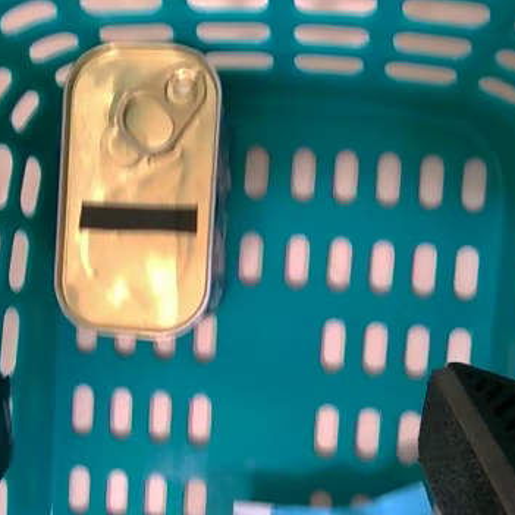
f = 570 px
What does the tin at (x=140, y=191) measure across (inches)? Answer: 2.2 inches
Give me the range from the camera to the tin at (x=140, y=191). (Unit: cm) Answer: 20.2 centimetres
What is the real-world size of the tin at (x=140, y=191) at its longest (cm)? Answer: 10.4 centimetres
